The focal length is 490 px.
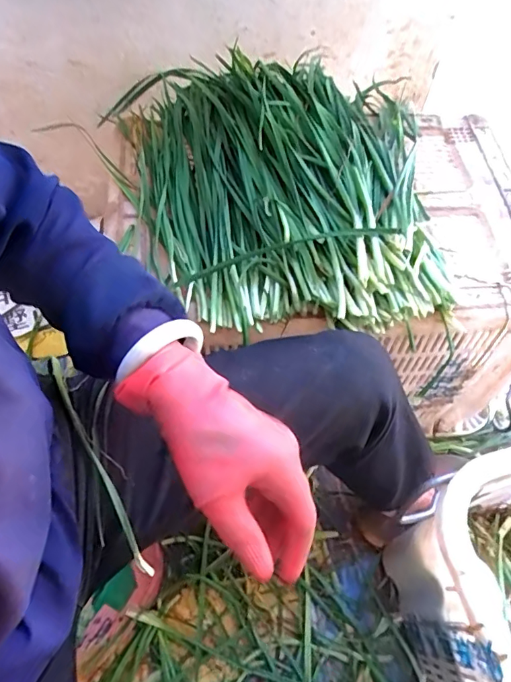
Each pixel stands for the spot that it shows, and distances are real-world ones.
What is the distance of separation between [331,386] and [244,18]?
49.3cm

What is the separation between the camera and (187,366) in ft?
1.032

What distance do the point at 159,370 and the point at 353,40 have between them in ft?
1.691

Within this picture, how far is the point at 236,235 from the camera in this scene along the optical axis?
1.722 feet

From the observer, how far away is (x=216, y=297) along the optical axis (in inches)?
20.27

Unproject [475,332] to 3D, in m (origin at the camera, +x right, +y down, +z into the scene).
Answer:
(0.248, -0.009, 0.548)

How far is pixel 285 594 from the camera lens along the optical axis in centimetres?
68.9

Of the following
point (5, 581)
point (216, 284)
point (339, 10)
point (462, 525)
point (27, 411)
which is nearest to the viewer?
point (5, 581)

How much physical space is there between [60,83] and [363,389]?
604mm

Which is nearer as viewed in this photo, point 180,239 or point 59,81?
point 180,239

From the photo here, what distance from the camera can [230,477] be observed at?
0.932 feet

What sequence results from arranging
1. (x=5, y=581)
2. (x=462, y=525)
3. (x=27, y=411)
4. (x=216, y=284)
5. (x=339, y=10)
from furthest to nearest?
(x=339, y=10), (x=216, y=284), (x=462, y=525), (x=27, y=411), (x=5, y=581)

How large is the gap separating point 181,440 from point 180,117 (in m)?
0.458

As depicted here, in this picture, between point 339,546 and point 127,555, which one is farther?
point 339,546

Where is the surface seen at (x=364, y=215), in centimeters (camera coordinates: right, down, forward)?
(10.7, -12.3, 47.5)

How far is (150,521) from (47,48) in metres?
0.602

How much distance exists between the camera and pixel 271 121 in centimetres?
52.8

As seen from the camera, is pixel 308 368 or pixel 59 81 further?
pixel 59 81

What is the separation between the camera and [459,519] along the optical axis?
445mm

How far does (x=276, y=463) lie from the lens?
28.9 centimetres

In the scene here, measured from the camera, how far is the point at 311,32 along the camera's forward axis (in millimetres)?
624

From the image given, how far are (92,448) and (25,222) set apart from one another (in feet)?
0.678

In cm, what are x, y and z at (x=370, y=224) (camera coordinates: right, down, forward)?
(11.1, -11.3, 46.9)
